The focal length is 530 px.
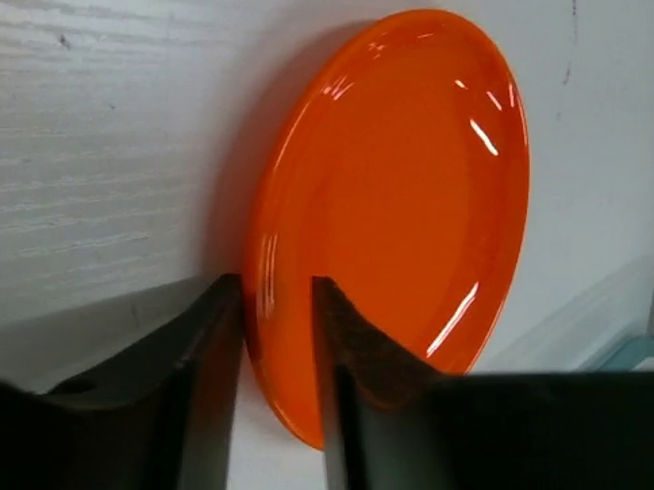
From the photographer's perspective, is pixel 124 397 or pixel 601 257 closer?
pixel 124 397

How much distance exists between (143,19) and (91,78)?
0.70 inches

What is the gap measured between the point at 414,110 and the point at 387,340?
3.98 inches

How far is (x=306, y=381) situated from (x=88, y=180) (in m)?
0.09

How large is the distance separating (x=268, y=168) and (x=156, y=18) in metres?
0.04

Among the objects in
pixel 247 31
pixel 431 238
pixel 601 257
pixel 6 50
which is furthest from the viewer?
pixel 601 257

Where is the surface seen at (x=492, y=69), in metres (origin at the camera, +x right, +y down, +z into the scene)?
(0.059, -0.063, 0.191)

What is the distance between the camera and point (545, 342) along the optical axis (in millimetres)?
334

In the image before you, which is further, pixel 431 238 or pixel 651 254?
pixel 651 254

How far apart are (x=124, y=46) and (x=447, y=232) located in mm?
139

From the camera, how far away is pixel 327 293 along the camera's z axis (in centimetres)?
12.5

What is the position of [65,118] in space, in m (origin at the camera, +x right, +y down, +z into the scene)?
(-0.054, -0.026, 0.104)

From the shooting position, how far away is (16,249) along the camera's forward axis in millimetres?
104

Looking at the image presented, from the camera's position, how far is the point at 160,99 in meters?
0.12

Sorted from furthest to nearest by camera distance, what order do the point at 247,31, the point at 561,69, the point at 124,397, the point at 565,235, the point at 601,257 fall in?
1. the point at 601,257
2. the point at 565,235
3. the point at 561,69
4. the point at 247,31
5. the point at 124,397

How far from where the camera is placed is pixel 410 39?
16.2 cm

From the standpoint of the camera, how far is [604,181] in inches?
13.48

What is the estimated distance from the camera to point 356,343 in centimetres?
9.4

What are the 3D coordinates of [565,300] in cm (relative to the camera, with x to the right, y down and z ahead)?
(15.0, 3.5, 34.2)

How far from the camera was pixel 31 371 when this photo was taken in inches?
4.40

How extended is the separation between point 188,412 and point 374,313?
116 millimetres

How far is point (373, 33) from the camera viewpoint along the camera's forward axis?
5.80 inches

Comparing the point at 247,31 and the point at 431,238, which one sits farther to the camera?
the point at 431,238
